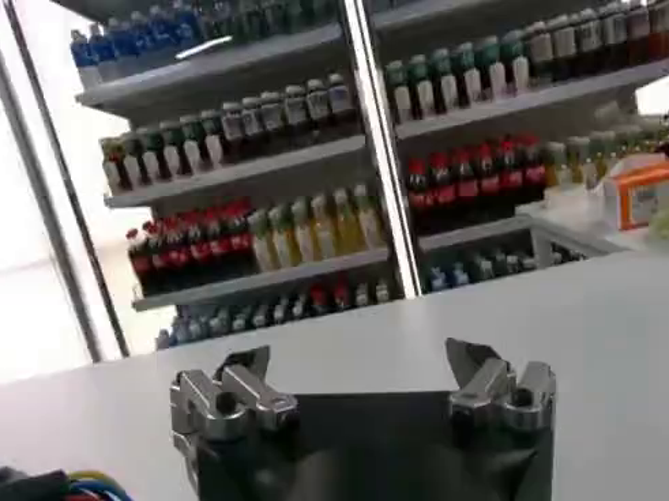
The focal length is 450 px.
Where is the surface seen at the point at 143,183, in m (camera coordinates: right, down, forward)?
(-0.641, -0.226, 1.538)

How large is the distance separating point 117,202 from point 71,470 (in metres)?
1.24

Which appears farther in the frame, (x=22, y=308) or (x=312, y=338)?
(x=22, y=308)

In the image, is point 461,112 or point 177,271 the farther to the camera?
point 177,271

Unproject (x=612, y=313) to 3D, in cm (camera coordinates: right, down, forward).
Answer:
(30.8, 7.0, 48.6)

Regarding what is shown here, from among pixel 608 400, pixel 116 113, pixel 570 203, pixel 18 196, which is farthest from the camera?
pixel 18 196

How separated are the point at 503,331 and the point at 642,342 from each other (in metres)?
0.14

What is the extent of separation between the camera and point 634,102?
5.302ft

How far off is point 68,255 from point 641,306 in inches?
94.27

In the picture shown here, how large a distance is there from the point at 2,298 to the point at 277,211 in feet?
5.84

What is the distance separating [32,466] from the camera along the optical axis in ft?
1.53

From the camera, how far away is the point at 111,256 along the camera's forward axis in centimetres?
221.7

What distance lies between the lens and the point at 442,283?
1.45 m

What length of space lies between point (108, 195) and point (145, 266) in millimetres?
273

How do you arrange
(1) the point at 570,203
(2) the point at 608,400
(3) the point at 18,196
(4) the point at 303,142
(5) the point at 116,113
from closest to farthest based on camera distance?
(2) the point at 608,400 → (1) the point at 570,203 → (4) the point at 303,142 → (5) the point at 116,113 → (3) the point at 18,196

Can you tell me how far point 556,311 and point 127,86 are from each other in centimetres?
143.8

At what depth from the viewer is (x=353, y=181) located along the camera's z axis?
5.766 ft

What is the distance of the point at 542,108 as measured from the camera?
1624 millimetres

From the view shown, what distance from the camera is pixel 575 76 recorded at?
137.8 cm

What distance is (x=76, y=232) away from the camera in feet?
7.31

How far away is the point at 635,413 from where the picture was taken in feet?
1.06

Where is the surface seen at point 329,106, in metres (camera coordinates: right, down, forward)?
(-0.017, -0.454, 1.439)
